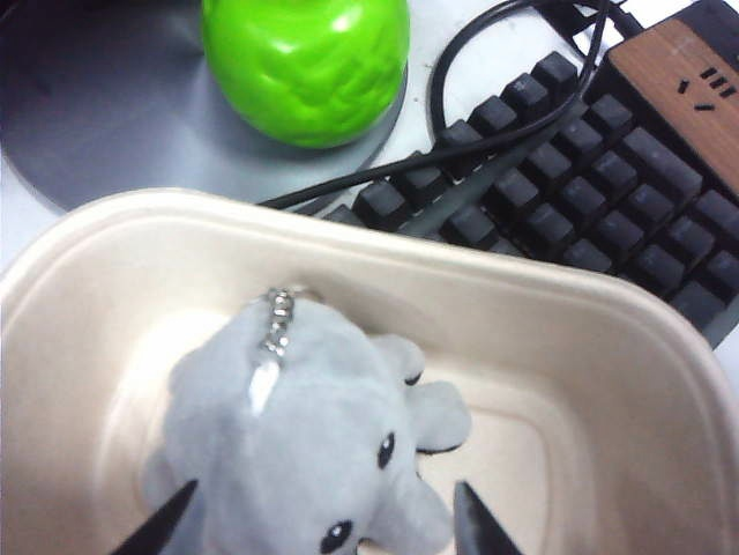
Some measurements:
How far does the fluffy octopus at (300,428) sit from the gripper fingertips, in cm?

1.5 centimeters

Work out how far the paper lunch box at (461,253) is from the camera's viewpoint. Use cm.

13.8 centimeters

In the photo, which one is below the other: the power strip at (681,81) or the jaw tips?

The jaw tips

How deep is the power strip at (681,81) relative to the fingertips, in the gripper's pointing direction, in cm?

18.9 centimeters

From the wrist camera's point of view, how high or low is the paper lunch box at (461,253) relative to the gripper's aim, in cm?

Up: 1.8 centimeters

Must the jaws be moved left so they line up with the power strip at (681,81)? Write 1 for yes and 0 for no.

0

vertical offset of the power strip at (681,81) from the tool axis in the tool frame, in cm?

Up: 4.2 centimeters

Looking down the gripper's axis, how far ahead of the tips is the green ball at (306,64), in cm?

13.0 centimeters

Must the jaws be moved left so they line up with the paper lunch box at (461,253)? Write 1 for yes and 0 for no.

0

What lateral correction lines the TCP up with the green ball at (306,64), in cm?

Left: 1.7 centimeters

